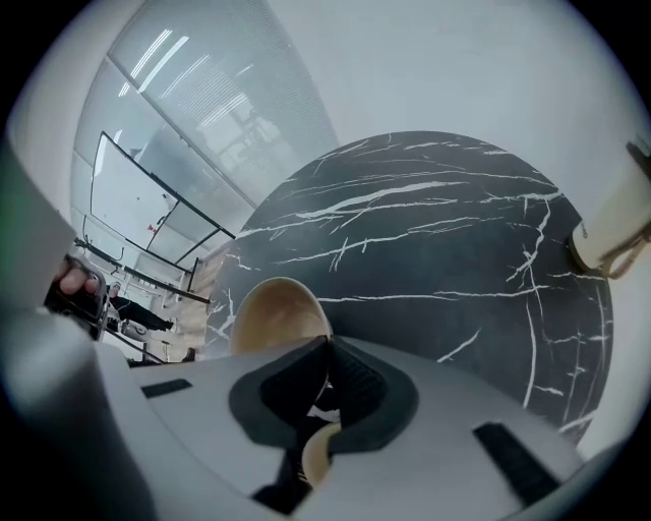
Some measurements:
In this image, the depth of the black marble table at pixel (438,234) is roughly 17.8 centimetres.
The camera's distance to the point at (442,336) comes out to 13.0 centimetres.
The point at (341,132) has a depth from the camera of 110.8 centimetres.
As for the point at (189,295) and the point at (461,289), the farther away is the point at (189,295).
